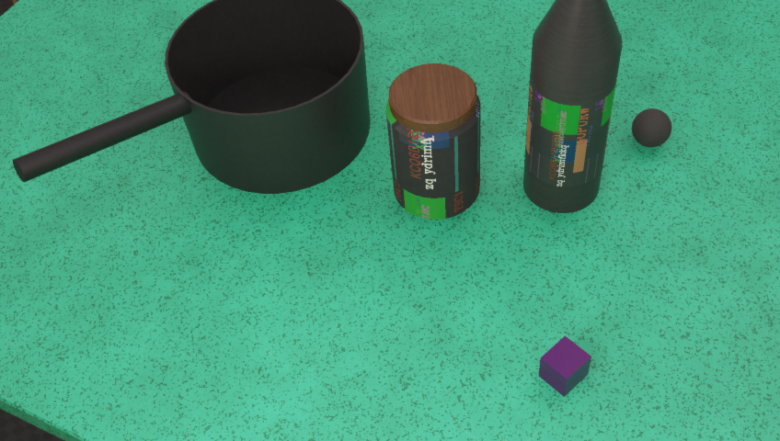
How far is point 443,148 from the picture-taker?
83.6 cm

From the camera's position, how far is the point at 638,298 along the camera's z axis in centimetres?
84.6

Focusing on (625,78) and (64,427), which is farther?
(625,78)

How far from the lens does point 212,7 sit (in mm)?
984

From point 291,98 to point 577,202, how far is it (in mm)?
344

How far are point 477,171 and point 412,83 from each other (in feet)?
0.371

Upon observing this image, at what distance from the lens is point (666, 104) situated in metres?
1.001

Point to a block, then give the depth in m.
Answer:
(564,366), 0.773 m

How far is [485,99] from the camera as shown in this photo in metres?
1.025

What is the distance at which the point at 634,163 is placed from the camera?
950 mm

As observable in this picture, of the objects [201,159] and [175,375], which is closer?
[175,375]

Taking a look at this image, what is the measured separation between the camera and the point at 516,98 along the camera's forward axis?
102.2 cm

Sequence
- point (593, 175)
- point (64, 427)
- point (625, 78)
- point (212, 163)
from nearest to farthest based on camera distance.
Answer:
point (64, 427)
point (593, 175)
point (212, 163)
point (625, 78)

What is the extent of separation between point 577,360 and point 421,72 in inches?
11.65

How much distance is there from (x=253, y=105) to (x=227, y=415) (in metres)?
0.382

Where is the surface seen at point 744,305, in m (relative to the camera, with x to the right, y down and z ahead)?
(0.318, 0.076, 0.834)

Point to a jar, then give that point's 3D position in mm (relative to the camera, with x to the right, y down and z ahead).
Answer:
(434, 140), at (40, -72, 828)

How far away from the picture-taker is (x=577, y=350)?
2.564ft

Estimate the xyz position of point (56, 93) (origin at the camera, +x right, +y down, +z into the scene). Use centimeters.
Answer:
(-38.7, -14.8, 107.9)
